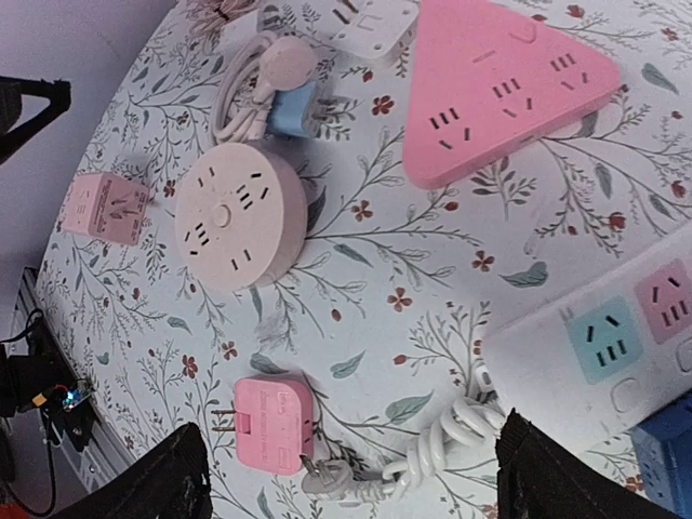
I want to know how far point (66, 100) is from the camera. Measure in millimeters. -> 175 millimeters.
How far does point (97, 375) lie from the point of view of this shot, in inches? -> 12.6 inches.
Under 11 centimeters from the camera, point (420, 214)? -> No.
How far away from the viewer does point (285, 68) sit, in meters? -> 0.216 meters.
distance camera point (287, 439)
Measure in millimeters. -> 213 millimeters.
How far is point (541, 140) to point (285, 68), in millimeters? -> 169 millimeters.
